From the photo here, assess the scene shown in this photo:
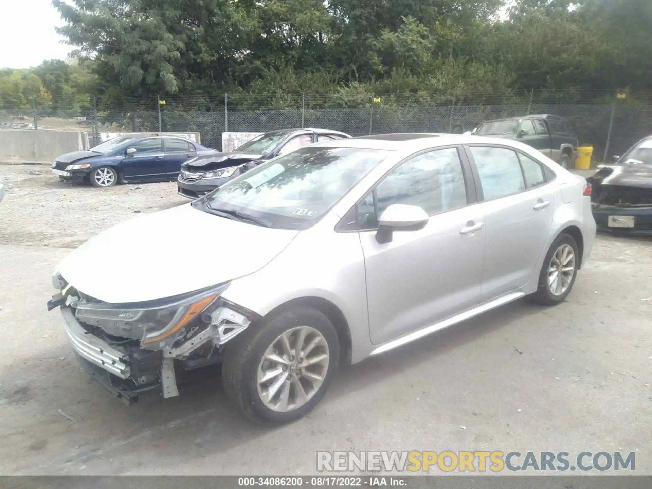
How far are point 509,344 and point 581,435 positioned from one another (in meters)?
1.30

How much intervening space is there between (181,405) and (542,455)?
2.17 m

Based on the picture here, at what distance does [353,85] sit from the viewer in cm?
2353

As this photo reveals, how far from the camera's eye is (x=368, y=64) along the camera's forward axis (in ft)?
84.7

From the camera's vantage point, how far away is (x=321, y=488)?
286cm

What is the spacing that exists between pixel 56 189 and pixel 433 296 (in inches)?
487

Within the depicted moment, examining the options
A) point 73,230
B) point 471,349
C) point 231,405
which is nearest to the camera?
point 231,405

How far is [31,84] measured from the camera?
69.1 metres

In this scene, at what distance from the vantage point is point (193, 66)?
24.9m

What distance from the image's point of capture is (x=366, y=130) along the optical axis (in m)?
21.9

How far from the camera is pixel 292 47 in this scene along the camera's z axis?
26.4 meters

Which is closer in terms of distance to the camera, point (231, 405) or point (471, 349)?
point (231, 405)

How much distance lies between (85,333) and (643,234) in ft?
24.8

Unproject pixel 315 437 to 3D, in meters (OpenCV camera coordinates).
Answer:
(-0.06, 1.11, 3.25)

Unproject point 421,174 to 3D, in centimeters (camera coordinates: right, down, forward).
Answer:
(70, -51, 412)

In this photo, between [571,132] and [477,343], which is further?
[571,132]

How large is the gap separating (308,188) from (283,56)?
77.9ft

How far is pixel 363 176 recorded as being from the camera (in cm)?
386

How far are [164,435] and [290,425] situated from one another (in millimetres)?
735

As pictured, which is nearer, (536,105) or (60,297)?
(60,297)

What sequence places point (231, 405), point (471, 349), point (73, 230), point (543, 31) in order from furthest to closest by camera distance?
point (543, 31)
point (73, 230)
point (471, 349)
point (231, 405)

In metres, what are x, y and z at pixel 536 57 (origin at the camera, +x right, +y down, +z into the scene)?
(9.27, -8.21, 24.81)

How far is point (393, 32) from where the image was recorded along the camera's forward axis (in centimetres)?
2658
